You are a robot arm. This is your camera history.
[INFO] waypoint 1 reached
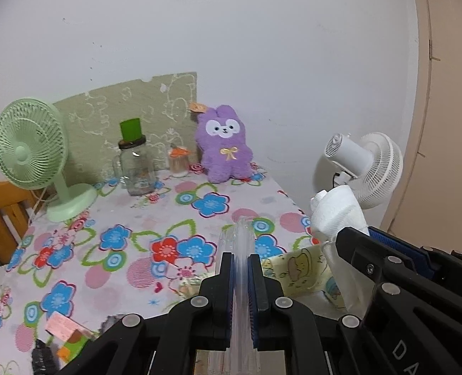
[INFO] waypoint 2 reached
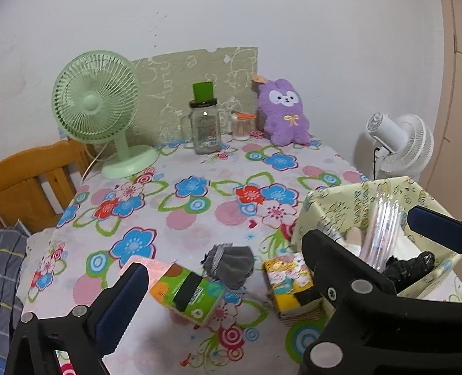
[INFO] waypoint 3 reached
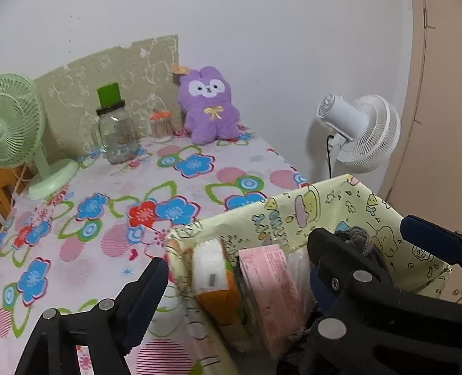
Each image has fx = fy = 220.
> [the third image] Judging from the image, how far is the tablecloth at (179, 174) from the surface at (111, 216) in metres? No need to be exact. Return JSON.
{"result_m": 0.15}
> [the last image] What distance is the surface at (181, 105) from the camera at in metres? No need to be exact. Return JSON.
{"result_m": 0.52}
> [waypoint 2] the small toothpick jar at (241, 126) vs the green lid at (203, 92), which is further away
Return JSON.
{"result": "small toothpick jar"}
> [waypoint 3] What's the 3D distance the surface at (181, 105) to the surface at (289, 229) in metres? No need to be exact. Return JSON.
{"result_m": 0.44}
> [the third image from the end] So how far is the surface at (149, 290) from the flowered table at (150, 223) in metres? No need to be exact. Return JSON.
{"result_m": 0.16}
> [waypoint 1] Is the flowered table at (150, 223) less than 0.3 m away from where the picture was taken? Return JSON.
{"result": false}
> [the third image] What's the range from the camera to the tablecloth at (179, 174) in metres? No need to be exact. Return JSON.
{"result_m": 0.41}
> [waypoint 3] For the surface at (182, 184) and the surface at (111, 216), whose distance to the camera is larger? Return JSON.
{"result": "surface at (182, 184)"}
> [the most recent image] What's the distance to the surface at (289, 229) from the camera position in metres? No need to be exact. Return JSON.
{"result_m": 0.20}
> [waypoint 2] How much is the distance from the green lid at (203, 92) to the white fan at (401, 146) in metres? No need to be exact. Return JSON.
{"result_m": 0.70}
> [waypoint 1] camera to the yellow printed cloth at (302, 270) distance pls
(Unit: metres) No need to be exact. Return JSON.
{"result_m": 0.23}
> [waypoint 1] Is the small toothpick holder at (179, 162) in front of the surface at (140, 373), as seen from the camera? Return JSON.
{"result": false}
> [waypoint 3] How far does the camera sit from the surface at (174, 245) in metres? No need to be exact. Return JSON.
{"result_m": 0.15}
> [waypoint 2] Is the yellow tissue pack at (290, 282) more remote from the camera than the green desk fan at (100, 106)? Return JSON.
{"result": false}
